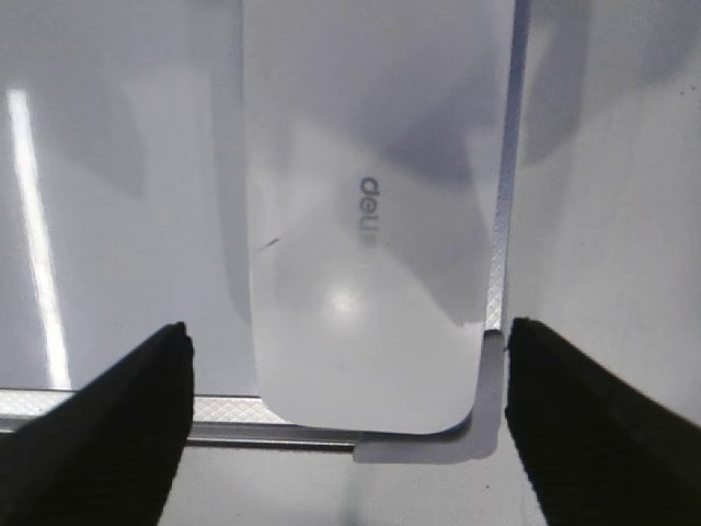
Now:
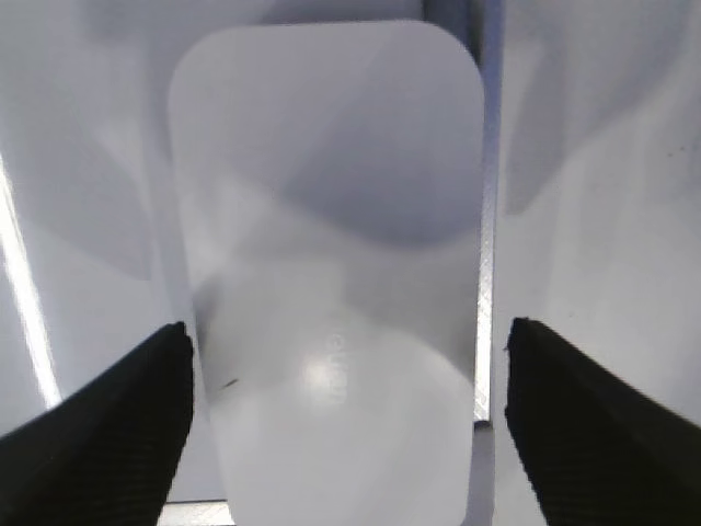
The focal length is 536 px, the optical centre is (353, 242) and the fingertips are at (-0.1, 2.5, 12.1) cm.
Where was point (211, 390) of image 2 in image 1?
[254, 249]
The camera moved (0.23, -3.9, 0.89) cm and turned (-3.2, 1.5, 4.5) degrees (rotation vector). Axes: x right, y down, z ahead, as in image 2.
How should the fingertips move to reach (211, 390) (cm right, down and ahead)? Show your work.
Same point in image 1: (254, 249)
Lens distortion: small
With the camera's turn undone = (254, 249) rotated by (3.2, -1.5, -4.5) degrees = (239, 227)
Disparity in y = 227 − 390 = -163 px
Pixels from centre = 227 − 242 = -15 px
Depth = (focal length × move down − pixels from centre × move ahead) / disparity = (536 × (-3.9) − (-15) × 0.89) / (-163) = (-2090.4 − (-13.35)) / (-163) = -2077.05 / (-163) = 12.7 cm
Right of the camera = (x − centre x) × depth / focal length = (211 − 353) × 12.7 / 536 = -3.4 cm
Down from the camera = (y − centre y) × depth / focal length = (390 − 242) × 12.7 / 536 = 3.5 cm
From the fingertips = (right, down, depth) − fingertips = (-3.4, 3.5, 12.7) − (-0.1, 2.5, 12.1) = (-3.3, 1.0, 0.6) cm
Between the fingers? maybe
